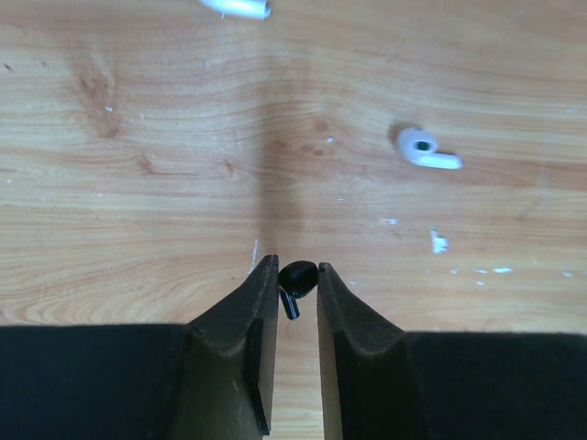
Taking depth into account, what's the distance between the black earbud located at (295, 277) and point (121, 379)?
[A] 10.5 cm [B] 5.9 cm
-> [A]
Taking depth into account, what's the distance between point (283, 380) and point (481, 118)?
[A] 18.2 cm [B] 11.3 cm [C] 29.1 cm [D] 7.1 cm
-> [A]
Taking depth into account, what's the distance between point (525, 115) and point (507, 123) (cm)?
-> 0.8 cm
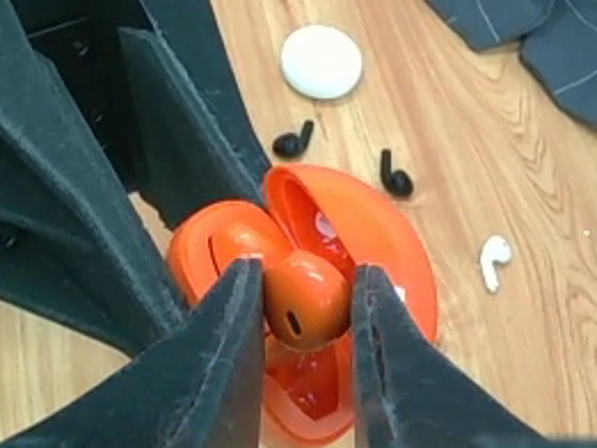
Taking depth into account, what's the distance between point (554, 277) and the white round case located at (321, 62)?
[A] 10.6 cm [B] 18.6 cm [C] 6.0 cm [D] 32.7 cm
-> [B]
Taking depth into account, what's the distance between the white earbud located at (495, 261) and point (559, 165)?
[A] 9.1 cm [B] 13.7 cm
-> [A]
Taking depth into account, what's the distance between point (168, 149) and point (355, 298)?
[A] 8.3 cm [B] 17.9 cm
-> [A]
